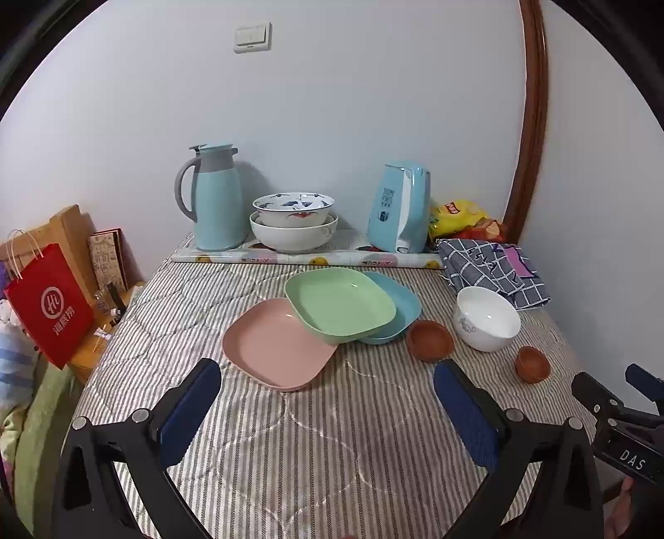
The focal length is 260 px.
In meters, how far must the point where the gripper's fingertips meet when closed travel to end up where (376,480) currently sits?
0.187

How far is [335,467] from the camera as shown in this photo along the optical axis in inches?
8.60

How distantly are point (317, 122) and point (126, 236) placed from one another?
680 millimetres

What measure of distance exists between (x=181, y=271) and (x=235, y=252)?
127 mm

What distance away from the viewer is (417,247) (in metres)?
0.555

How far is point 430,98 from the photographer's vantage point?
0.481 metres

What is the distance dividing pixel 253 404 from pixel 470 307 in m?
0.371

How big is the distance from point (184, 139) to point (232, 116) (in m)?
0.143

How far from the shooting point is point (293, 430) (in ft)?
0.819

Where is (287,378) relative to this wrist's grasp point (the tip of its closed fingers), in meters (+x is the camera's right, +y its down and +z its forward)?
(-0.050, 0.078, 0.174)

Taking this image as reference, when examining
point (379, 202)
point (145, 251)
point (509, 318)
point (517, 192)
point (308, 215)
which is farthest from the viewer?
point (145, 251)

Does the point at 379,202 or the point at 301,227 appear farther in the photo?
the point at 379,202

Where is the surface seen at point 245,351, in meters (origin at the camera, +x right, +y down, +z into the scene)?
(-0.114, 0.087, 0.332)

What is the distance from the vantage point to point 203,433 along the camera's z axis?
23.1cm

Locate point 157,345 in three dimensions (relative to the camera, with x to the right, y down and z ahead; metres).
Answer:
(-0.262, 0.089, 0.322)

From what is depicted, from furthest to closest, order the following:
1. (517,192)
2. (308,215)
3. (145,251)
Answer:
(145,251)
(517,192)
(308,215)

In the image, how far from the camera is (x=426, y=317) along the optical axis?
41.1 centimetres

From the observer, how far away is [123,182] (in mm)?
532

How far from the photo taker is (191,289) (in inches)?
17.09

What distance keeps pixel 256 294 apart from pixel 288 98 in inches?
18.41

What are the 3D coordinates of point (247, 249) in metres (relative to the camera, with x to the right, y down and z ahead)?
(-0.179, -0.086, 0.542)

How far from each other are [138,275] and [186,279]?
460mm

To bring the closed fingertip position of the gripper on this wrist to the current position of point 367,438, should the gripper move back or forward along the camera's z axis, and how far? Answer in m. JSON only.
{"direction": "forward", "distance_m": 0.116}

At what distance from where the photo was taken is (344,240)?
620mm

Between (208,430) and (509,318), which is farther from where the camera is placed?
(509,318)

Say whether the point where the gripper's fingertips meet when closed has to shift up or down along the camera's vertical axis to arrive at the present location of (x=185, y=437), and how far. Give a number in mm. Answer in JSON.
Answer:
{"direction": "down", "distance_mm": 19}

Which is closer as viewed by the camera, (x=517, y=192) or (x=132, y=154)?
(x=132, y=154)
